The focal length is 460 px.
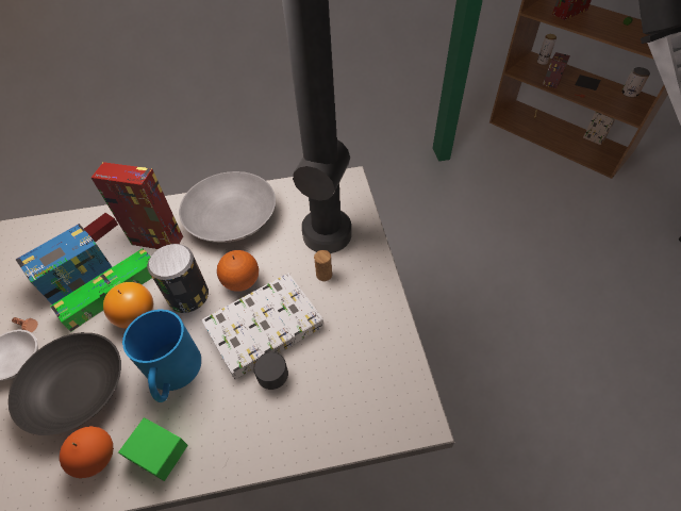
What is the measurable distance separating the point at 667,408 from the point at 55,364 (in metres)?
1.772

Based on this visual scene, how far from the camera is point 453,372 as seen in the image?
5.385 feet

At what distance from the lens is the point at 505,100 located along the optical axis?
2490 millimetres

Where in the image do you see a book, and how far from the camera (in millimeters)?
(262, 324), 776 millimeters

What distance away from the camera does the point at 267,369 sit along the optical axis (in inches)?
28.35

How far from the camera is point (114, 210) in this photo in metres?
0.842

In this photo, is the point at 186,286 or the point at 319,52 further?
the point at 186,286

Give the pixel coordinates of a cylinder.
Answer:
(322,265)

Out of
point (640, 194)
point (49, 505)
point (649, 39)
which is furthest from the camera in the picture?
point (640, 194)

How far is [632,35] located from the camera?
6.229 feet

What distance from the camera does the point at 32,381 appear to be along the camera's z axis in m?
0.732

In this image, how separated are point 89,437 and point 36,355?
198 mm

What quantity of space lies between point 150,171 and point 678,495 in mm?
1692

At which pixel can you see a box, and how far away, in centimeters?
[64, 263], 80.3 centimeters

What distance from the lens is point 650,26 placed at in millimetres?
491

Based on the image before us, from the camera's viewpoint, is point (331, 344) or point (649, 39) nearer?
point (649, 39)

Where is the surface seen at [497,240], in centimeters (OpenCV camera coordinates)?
(67.8, -6.7, 200.5)

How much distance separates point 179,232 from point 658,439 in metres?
1.582

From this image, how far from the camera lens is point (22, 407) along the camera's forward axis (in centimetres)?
70.2

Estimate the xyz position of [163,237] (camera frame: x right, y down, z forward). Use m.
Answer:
(-0.336, -0.033, 0.878)
